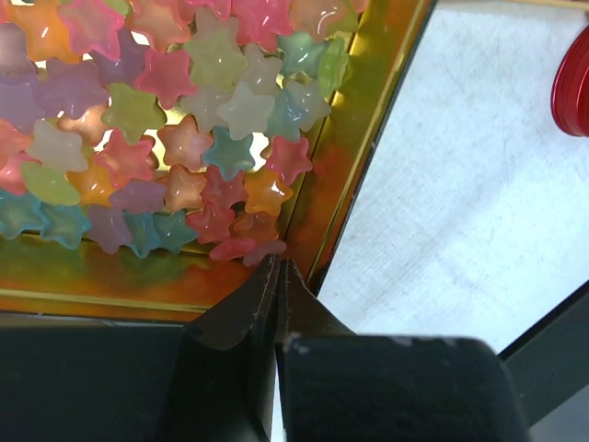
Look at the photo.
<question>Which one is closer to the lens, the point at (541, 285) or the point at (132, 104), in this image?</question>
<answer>the point at (132, 104)</answer>
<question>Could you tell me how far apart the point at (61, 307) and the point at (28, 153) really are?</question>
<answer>approx. 5.8 centimetres</answer>
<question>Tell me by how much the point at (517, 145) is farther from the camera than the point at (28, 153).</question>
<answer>approx. 7.7 centimetres</answer>
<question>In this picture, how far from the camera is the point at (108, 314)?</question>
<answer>approx. 13.9 centimetres</answer>
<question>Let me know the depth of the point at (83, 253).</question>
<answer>approx. 14.8 centimetres</answer>
